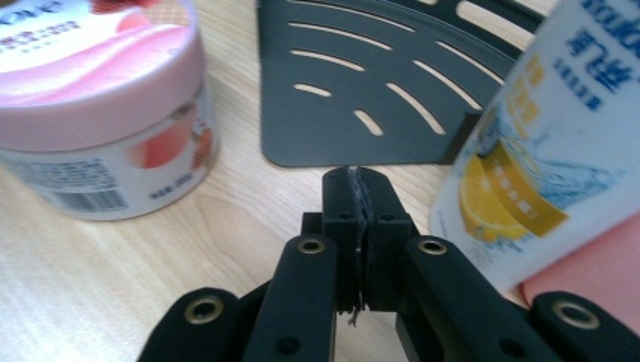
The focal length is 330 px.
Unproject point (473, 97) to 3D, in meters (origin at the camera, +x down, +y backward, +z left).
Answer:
(-0.060, -0.231, -0.109)

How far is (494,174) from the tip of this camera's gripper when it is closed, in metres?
0.053

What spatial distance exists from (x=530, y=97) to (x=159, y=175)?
0.142m

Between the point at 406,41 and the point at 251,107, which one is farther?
the point at 406,41

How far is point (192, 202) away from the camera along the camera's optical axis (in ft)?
0.532

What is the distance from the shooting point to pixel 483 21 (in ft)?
0.889

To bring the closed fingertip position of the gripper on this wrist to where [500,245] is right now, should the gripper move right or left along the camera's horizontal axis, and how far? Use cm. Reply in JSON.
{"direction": "right", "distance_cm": 5.6}

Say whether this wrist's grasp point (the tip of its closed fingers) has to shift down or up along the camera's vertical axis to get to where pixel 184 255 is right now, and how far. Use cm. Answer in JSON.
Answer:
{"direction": "down", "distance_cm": 2.5}

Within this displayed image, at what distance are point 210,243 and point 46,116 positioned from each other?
78 mm

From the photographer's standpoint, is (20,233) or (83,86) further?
(20,233)

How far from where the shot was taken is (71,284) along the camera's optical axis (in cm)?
13.4

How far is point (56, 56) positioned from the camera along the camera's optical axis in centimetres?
11.3

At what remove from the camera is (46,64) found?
0.362 feet

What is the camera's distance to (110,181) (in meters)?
0.130

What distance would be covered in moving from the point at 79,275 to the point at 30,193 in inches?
2.18

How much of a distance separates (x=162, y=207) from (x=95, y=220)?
0.097 feet

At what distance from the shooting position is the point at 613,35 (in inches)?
2.87

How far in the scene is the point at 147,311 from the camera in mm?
131

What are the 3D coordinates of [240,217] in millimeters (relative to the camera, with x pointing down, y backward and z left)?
(18, -159, 38)

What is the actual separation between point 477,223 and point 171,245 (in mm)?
130

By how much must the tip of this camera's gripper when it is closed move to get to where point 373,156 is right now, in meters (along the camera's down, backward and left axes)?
(-0.023, -0.076, -0.023)

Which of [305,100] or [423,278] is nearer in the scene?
[423,278]

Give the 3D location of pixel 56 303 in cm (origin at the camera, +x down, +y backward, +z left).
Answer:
(4.9, -12.9, 10.4)

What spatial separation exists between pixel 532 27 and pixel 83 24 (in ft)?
0.893

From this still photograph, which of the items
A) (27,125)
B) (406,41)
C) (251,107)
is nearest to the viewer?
(27,125)

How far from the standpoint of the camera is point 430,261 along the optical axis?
64 millimetres

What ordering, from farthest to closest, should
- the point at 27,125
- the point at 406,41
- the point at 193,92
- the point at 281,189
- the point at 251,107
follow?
the point at 406,41 → the point at 251,107 → the point at 281,189 → the point at 193,92 → the point at 27,125
